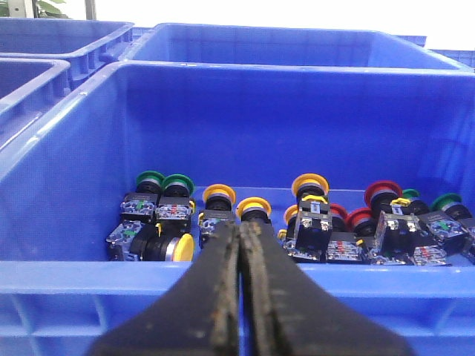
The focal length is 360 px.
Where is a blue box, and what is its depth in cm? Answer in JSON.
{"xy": [172, 42], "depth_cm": 66.0}
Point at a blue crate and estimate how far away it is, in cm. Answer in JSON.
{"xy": [248, 127], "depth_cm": 42.5}
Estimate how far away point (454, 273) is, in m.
0.152
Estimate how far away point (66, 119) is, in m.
0.262
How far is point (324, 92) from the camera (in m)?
0.409
